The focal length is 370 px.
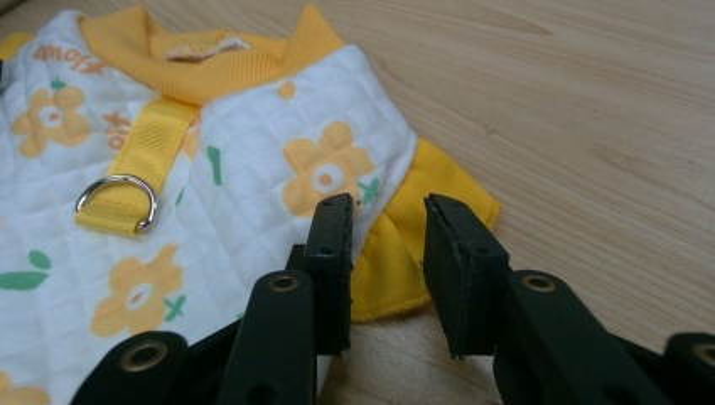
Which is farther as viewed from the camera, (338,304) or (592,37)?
(592,37)

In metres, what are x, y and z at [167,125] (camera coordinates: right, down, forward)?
(-0.067, -0.027, 0.130)

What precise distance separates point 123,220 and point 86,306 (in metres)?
0.026

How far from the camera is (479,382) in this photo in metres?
0.094

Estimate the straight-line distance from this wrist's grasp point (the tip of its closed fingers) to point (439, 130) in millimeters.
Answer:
46

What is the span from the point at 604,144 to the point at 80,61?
0.627 ft

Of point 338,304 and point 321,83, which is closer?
point 338,304

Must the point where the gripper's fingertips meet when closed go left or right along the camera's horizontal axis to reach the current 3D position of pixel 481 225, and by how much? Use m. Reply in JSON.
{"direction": "right", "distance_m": 0.018}

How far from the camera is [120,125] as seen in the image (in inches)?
5.14

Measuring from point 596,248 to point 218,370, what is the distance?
107mm

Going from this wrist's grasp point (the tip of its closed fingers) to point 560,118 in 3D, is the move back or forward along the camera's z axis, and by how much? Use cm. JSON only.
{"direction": "forward", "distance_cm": 2.2}

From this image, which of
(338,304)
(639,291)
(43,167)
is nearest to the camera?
(338,304)

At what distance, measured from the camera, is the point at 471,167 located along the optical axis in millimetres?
127

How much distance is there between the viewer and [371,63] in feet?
0.519

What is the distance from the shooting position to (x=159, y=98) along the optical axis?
0.138m

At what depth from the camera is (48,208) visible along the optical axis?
117 millimetres

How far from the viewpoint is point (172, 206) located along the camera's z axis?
11.3 cm

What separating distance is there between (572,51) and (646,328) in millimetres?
110

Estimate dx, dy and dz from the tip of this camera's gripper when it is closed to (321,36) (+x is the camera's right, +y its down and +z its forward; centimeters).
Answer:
(-2.2, -6.6, 2.0)

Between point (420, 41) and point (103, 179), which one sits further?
point (420, 41)

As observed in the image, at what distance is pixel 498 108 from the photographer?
139 mm

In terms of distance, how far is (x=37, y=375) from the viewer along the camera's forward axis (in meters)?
0.093

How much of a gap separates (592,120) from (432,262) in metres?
0.093

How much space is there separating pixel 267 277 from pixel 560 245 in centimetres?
8.9

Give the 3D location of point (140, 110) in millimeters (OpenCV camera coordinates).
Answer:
(-79, -34, 134)

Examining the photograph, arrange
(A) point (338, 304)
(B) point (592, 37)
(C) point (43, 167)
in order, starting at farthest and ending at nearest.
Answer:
(B) point (592, 37)
(C) point (43, 167)
(A) point (338, 304)

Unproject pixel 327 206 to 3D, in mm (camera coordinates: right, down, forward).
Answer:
(-7, 1, 86)
